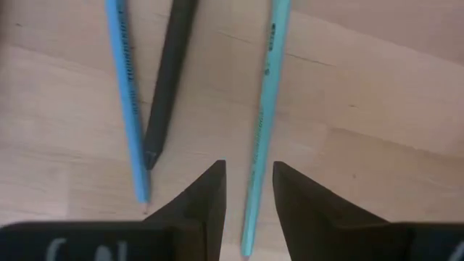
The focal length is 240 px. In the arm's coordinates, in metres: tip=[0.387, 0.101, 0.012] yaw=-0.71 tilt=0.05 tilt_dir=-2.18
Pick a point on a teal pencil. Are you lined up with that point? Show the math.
Teal pencil: at (266, 117)
Where the gripper would land: (250, 146)
Gap right in the picture: about 0.007 m
Gap up in the picture: about 0.018 m
Picture right, in the arm's axes = (cos(yaw), sin(yaw)) = (cos(-0.71), sin(-0.71)) = (0.758, -0.652)
Picture up, in the arm's axes = (-sin(yaw), cos(yaw)) = (0.652, 0.758)
Move = gap right * picture right + gap up * picture up = 0.007 * (0.758, -0.652) + 0.018 * (0.652, 0.758) = (0.017, 0.009) m
Goal = tip + move = (0.387, 0.101) + (0.017, 0.009) = (0.404, 0.110) m
Length of the move = sqrt(0.017^2 + 0.009^2) = 0.019 m
Lined up (within 0.02 m)? 0.019 < 0.02, so yes
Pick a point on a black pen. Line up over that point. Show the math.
Black pen: at (164, 88)
Where the gripper would land: (250, 146)
Gap right in the picture: about -0.042 m
Gap up in the picture: about 0.034 m
Picture right, in the arm's axes = (cos(yaw), sin(yaw)) = (cos(-0.71), sin(-0.71)) = (0.758, -0.652)
Picture up, in the arm's axes = (-sin(yaw), cos(yaw)) = (0.652, 0.758)
Move = gap right * picture right + gap up * picture up = -0.042 * (0.758, -0.652) + 0.034 * (0.652, 0.758) = (-0.010, 0.053) m
Goal = tip + move = (0.387, 0.101) + (-0.010, 0.053) = (0.377, 0.154) m
Length of the move = sqrt((-0.010)^2 + 0.053^2) = 0.054 m
Lined up before moving (within 0.02 m)? 0.054 >= 0.02, so no
